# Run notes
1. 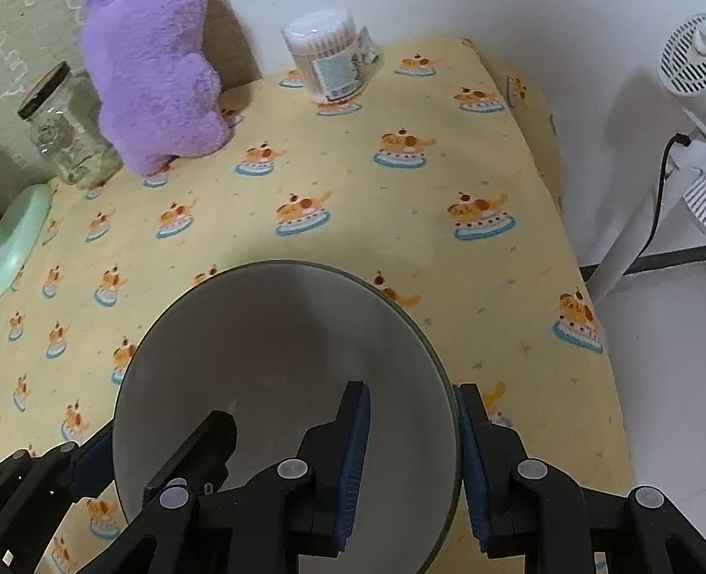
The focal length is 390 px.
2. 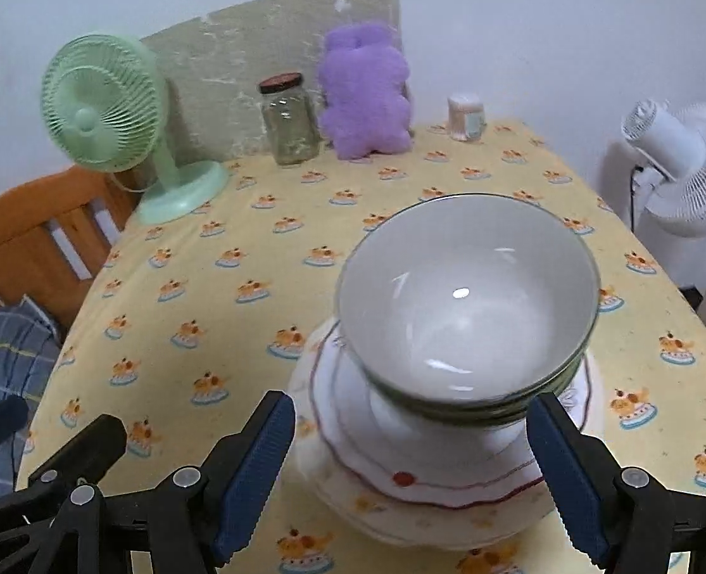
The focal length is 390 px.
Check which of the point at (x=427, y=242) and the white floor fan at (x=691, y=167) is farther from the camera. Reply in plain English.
That's the white floor fan at (x=691, y=167).
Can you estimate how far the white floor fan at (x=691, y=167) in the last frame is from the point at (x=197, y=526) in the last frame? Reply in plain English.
It's about 79.9 centimeters.
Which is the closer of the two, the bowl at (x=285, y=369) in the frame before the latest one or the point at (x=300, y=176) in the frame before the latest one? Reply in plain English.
The bowl at (x=285, y=369) in the frame before the latest one, I think.
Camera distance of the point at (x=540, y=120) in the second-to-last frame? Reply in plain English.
Depth: 38.0 centimeters.
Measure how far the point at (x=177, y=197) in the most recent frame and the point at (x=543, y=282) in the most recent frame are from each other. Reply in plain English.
About 55.4 centimeters.
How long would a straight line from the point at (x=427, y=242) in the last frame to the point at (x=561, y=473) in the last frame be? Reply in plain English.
~15.4 centimeters
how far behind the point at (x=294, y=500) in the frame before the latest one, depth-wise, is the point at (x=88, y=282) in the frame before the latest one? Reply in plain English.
22.5 centimeters more distance.
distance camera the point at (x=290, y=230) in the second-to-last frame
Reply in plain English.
It's roughly 25.4 centimeters from the lens.
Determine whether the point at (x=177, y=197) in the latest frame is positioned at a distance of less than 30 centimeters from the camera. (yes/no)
No.
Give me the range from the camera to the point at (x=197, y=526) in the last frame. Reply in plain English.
The camera is 6.7 centimeters from the point at (x=197, y=526) in the last frame.
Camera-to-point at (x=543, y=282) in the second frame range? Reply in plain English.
It's roughly 18.9 centimeters from the lens.
